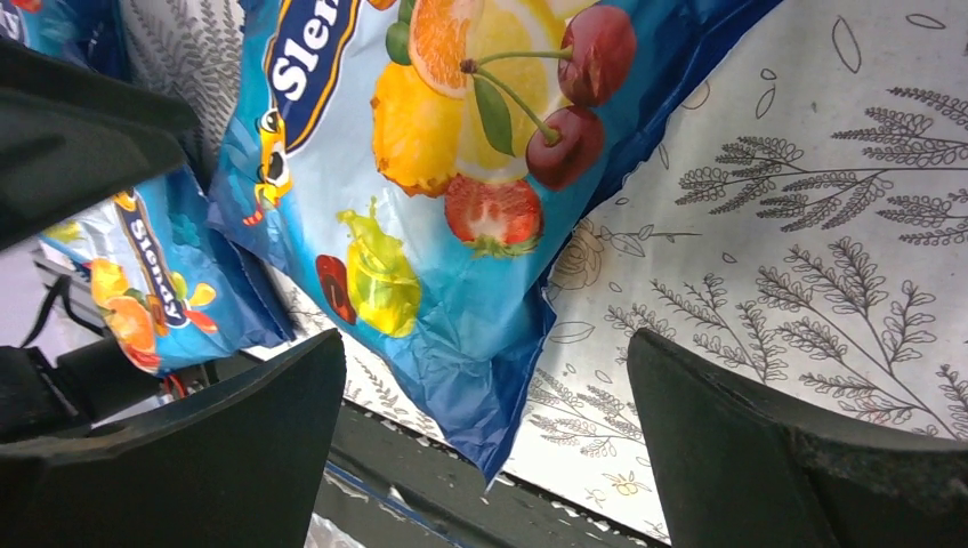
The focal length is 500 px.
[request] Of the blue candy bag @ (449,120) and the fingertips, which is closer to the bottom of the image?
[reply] the fingertips
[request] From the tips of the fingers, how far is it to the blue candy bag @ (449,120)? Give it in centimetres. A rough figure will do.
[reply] 6
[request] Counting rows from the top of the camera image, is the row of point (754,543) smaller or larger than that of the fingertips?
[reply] larger
